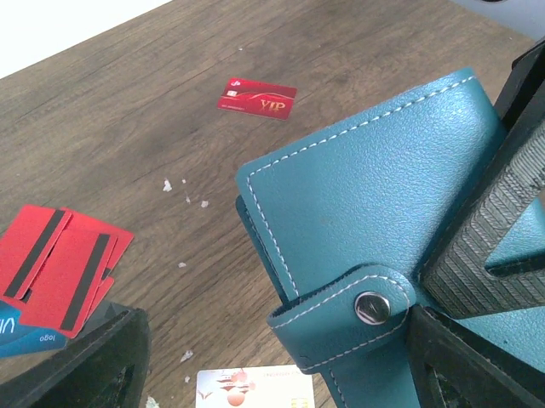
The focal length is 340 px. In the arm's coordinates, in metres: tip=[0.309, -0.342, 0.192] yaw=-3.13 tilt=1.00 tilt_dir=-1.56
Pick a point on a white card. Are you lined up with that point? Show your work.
White card: pixel (278, 386)
Spot straight below the gripper: (278, 331)
Offset right in the image ≈ 0.000 m
Offset up in the image ≈ -0.003 m
Image right, in the arm's axes = (cos(yaw), sin(yaw)) = (cos(-3.13), sin(-3.13)) = (-1.000, -0.012)
Image up, in the arm's axes = (-sin(yaw), cos(yaw)) = (0.012, -1.000)
Move = offset right * image right + offset up * image up = 0.000 * (-1.000, -0.012) + (-0.003) * (0.012, -1.000) = (0.000, 0.003) m
Target = tip + move = (0.309, -0.342) + (0.000, 0.003) = (0.309, -0.339) m
Distance to move = sqrt(0.000^2 + 0.003^2) = 0.003 m
Lined up (within 0.02 m)? 0.003 < 0.02, so yes
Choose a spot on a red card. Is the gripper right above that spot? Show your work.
Red card: pixel (244, 95)
Spot straight below the gripper: (278, 331)
Offset right in the image ≈ -0.038 m
Offset up in the image ≈ 0.303 m
Image right, in the arm's axes = (cos(yaw), sin(yaw)) = (cos(-3.13), sin(-3.13)) = (-1.000, -0.012)
Image up, in the arm's axes = (-sin(yaw), cos(yaw)) = (0.012, -1.000)
Move = offset right * image right + offset up * image up = -0.038 * (-1.000, -0.012) + 0.303 * (0.012, -1.000) = (0.042, -0.303) m
Target = tip + move = (0.309, -0.342) + (0.042, -0.303) = (0.351, -0.645) m
Distance to move = sqrt(0.042^2 + (-0.303)^2) = 0.306 m
Lined up (within 0.02 m)? 0.306 >= 0.02, so no
